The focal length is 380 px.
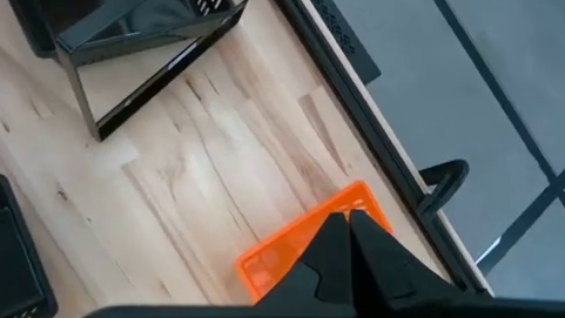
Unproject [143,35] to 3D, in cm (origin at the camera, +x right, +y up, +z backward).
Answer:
(-10.6, 9.5, -30.0)

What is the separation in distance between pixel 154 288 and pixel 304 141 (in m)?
0.216

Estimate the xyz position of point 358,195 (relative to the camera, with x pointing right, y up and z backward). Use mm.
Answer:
(79, -37, -390)

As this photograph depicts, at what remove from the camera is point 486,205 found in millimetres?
1598

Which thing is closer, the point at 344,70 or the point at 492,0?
the point at 344,70

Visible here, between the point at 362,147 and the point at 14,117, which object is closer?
the point at 14,117

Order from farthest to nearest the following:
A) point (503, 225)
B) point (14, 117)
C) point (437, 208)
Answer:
point (503, 225) → point (437, 208) → point (14, 117)

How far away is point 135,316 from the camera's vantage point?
0.036 metres

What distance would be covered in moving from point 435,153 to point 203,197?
138.7cm

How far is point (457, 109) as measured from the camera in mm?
1678

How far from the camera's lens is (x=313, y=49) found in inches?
18.08

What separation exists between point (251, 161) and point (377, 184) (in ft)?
0.513

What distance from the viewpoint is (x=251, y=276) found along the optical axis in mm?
379

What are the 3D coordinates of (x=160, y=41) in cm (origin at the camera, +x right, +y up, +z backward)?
(-10.9, 10.6, -35.0)

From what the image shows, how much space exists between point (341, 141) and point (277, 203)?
0.111 metres

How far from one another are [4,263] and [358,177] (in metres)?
0.349

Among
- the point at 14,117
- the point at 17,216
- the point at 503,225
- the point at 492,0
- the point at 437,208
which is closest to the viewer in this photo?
the point at 17,216

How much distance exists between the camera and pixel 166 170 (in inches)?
15.01

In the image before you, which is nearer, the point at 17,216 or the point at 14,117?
the point at 17,216

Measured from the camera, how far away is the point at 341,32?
0.840m

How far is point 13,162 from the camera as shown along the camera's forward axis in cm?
34.1

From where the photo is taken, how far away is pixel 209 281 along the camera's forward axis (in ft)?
1.214

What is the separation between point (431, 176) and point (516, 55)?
6.047 ft
